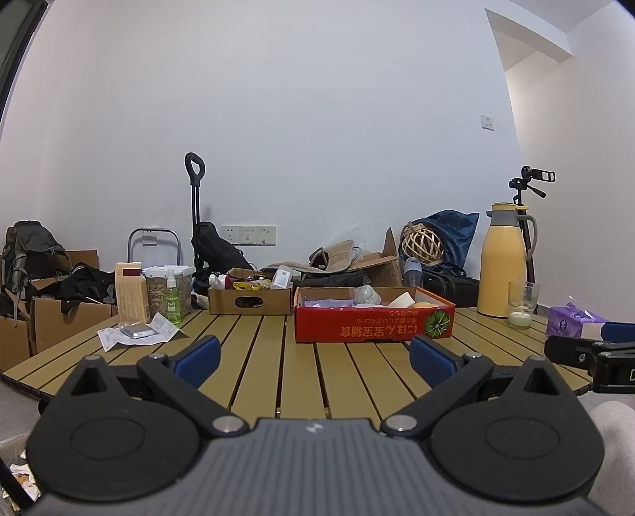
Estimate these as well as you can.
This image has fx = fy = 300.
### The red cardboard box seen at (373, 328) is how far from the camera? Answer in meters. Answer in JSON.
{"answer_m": 0.6}

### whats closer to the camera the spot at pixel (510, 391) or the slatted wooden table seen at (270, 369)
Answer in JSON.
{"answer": "spot at pixel (510, 391)"}

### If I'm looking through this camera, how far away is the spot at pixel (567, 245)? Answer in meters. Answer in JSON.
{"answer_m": 1.7}

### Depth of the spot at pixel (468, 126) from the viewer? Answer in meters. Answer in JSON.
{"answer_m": 1.3}

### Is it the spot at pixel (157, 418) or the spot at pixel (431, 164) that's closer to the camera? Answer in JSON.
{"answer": "spot at pixel (157, 418)"}

